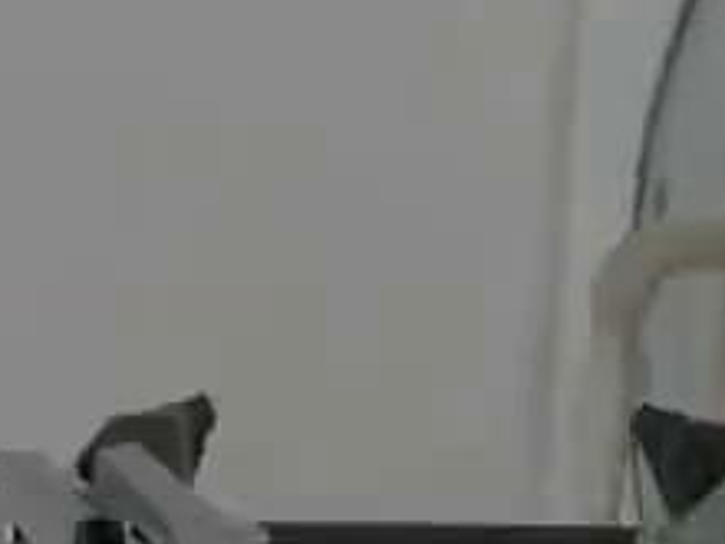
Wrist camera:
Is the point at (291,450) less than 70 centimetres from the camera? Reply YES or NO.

YES

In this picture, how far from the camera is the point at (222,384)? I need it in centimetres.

It's about 50.9 centimetres away.

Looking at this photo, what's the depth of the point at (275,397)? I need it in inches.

Somewhere near 20.2 inches.

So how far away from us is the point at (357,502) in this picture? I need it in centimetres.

It's 53.6 centimetres away.

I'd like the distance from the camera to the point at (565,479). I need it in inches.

Looks like 21.2 inches.

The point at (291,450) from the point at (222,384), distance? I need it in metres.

Best guess: 0.047 metres.

